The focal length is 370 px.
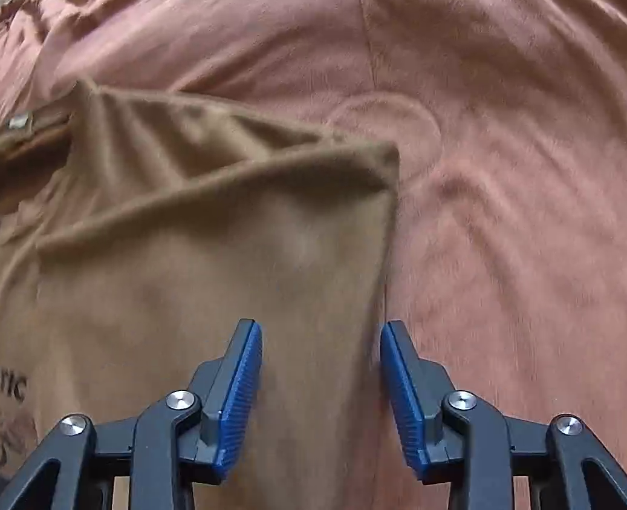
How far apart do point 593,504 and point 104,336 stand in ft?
0.644

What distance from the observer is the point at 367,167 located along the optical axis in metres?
0.167

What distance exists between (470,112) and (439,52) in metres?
0.040

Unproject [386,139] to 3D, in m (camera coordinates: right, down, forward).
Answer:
(0.035, -0.055, 0.179)

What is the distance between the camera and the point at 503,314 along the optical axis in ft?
0.462

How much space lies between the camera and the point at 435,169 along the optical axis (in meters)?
0.171

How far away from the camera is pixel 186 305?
16.0 centimetres

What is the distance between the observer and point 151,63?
20.7 centimetres

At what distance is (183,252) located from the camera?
0.168 meters

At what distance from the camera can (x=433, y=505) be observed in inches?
4.91

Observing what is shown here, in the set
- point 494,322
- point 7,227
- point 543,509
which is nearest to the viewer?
point 543,509

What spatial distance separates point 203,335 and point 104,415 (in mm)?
64

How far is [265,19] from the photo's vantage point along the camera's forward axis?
19.4cm

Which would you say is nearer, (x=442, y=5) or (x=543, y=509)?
(x=543, y=509)

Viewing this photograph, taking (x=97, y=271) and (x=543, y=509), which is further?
(x=97, y=271)

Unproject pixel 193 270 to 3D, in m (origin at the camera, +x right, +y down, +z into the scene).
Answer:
(-0.052, 0.007, 0.165)

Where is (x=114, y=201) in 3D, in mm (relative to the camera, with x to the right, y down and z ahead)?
(-104, -27, 184)

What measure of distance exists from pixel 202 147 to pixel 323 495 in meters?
0.163

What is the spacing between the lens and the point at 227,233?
0.168m

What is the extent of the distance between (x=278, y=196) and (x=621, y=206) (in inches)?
6.18

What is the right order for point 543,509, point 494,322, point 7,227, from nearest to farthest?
point 543,509, point 494,322, point 7,227
